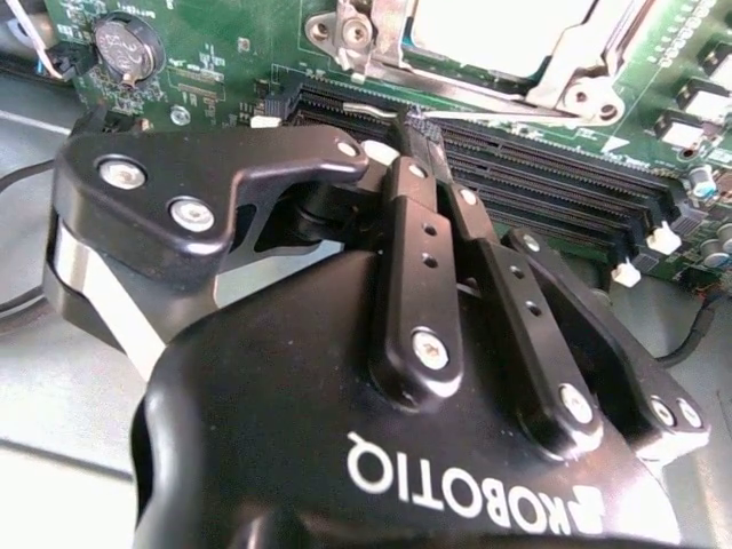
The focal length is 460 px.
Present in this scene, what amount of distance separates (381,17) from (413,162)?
48 millimetres

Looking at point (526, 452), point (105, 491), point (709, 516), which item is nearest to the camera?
point (526, 452)

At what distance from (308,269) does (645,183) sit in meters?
0.13

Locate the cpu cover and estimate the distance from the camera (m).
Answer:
(578,56), 0.125 m

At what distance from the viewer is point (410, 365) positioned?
0.06 m

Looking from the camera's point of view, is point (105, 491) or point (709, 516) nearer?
point (105, 491)

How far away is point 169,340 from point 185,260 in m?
0.01

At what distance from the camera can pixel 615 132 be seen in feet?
0.48

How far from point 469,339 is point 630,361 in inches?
1.38

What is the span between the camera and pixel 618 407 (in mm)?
84

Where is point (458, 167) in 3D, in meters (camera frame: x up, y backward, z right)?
(0.039, -0.167, 0.034)

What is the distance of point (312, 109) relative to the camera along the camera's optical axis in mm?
159

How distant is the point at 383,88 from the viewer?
0.493ft

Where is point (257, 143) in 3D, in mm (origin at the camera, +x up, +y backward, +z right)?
(26, -91, -22)

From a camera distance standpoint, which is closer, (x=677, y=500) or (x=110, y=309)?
(x=110, y=309)

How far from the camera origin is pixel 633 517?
63 mm

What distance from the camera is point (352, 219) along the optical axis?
110 millimetres

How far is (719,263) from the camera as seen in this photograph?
0.561 ft
